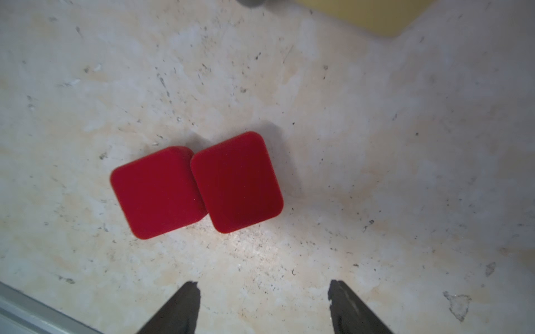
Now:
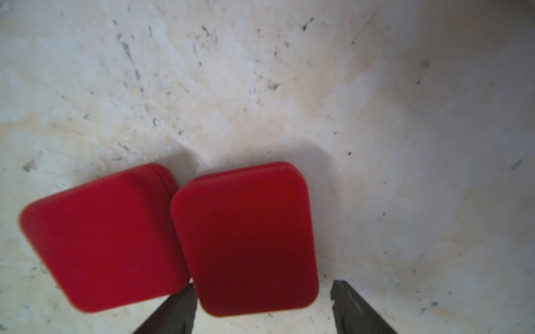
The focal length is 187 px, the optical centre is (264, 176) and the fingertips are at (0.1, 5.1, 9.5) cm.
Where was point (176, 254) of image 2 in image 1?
[195, 194]
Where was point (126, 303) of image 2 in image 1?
[167, 231]
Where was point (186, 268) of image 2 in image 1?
[202, 202]
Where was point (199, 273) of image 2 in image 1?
[210, 204]
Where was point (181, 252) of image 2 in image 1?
[197, 193]
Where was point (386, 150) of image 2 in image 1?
[315, 119]
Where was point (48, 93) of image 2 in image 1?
[117, 110]
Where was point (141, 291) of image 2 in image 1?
[176, 219]
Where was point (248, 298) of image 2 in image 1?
[240, 215]
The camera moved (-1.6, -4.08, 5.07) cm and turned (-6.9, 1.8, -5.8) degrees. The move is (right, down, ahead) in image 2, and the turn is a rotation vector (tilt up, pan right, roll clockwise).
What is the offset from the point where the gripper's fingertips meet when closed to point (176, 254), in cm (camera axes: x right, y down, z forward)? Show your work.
Same point in image 1: (195, 194)
Lens distortion: small
Without the rotation = (195, 194) rotated by (6.9, -1.8, 5.8) degrees = (188, 164)
Disparity in y = 164 − 254 = -90 px
Pixels from centre = 164 − 176 = -12 px
Depth = (focal length × move down − pixels from centre × move ahead) / disparity = (187 × (-4.08) − (-12) × 5.07) / (-90) = (-762.96 − (-60.84)) / (-90) = -702.12 / (-90) = 7.8 cm
Right of the camera ≈ -3.7 cm
Down from the camera ≈ 3.0 cm
From the fingertips = (right, down, depth) − fingertips = (-3.7, 3.0, 7.8) − (0.1, 5.1, 9.5) = (-3.8, -2.1, -1.7) cm
Between the fingers? no
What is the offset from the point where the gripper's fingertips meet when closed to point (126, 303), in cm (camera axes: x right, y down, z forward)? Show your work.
Same point in image 1: (167, 231)
Lens distortion: small
Without the rotation = (167, 231) rotated by (6.9, -1.8, 5.8) degrees = (158, 198)
Disparity in y = 198 − 303 = -105 px
Pixels from centre = 198 − 176 = 22 px
Depth = (focal length × move down − pixels from centre × move ahead) / disparity = (187 × (-4.08) − 22 × 5.07) / (-105) = (-762.96 − 111.54) / (-105) = -874.5 / (-105) = 8.3 cm
Right of the camera ≈ -6.2 cm
Down from the camera ≈ 5.3 cm
From the fingertips = (right, down, depth) − fingertips = (-6.2, 5.3, 8.3) − (0.1, 5.1, 9.5) = (-6.3, 0.2, -1.2) cm
Between the fingers? no
